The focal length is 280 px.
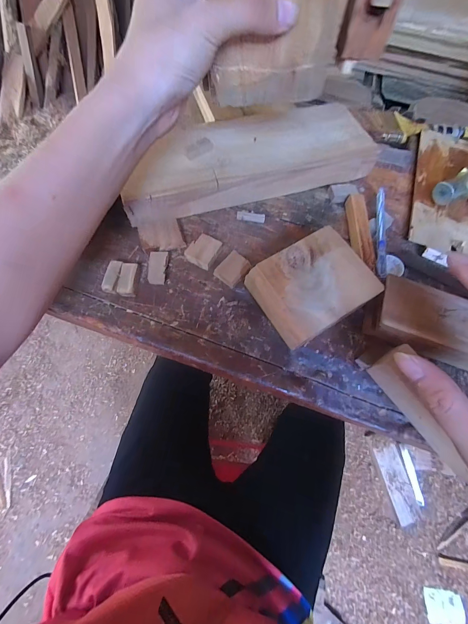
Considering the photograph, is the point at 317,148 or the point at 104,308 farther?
the point at 317,148

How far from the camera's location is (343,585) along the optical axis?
94.9cm

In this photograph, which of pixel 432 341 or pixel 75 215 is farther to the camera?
pixel 432 341

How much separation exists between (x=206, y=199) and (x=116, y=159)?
0.121 metres

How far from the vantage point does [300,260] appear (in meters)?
0.266

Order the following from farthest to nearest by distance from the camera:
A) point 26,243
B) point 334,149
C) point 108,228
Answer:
point 334,149 → point 108,228 → point 26,243

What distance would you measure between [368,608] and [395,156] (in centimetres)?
136.1

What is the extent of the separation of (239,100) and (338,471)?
62.5 centimetres

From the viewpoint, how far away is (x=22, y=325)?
212 millimetres

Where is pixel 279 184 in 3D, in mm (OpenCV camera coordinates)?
(55, -154, 333)

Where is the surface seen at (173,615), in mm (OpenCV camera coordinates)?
(-61, 305, 277)

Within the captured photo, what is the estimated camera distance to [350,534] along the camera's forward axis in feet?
3.267

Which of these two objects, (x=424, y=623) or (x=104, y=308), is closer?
(x=104, y=308)

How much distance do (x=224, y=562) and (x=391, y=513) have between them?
96.5cm

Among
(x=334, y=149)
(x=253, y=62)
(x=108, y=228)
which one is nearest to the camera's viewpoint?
(x=253, y=62)

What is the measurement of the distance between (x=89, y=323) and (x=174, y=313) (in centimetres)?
8.2

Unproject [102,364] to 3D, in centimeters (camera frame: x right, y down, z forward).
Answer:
(-54.0, 21.4, 113.4)

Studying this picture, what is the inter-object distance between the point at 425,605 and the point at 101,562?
1236 mm

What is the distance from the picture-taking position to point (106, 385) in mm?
1107

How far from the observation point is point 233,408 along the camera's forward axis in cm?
110.4

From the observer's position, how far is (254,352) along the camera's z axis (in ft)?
0.874

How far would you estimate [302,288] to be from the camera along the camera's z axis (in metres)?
0.255

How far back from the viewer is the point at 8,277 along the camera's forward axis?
0.192 m
